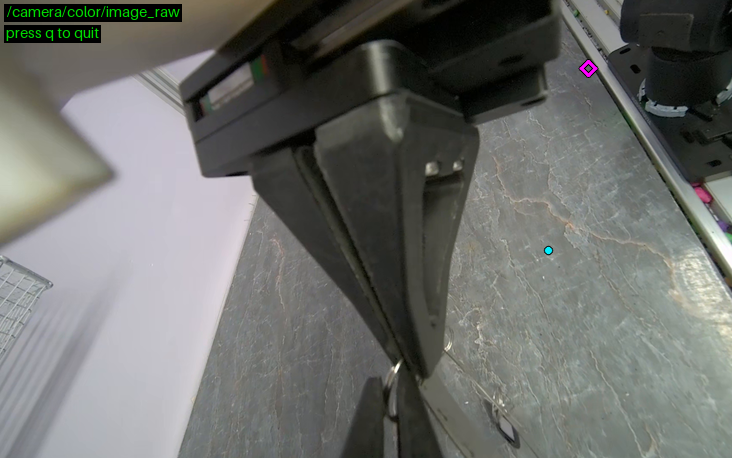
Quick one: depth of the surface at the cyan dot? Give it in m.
0.291 m

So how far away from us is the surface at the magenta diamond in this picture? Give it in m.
0.359 m

